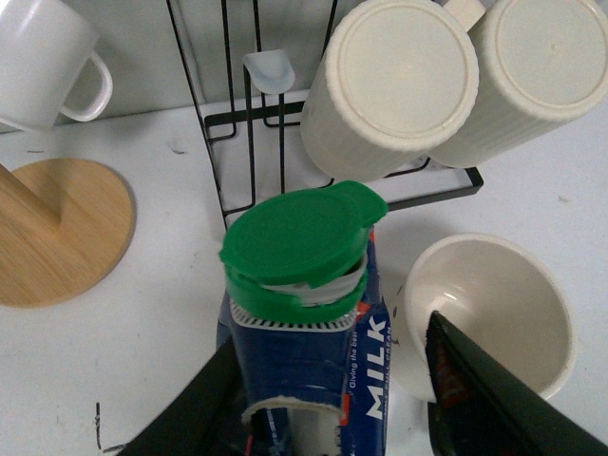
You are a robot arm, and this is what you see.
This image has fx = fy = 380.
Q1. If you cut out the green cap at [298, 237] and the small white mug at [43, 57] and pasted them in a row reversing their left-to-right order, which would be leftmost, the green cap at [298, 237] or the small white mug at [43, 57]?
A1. the green cap

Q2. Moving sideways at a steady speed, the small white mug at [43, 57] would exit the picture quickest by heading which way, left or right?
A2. left

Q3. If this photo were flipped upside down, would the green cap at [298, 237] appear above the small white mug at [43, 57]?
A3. yes

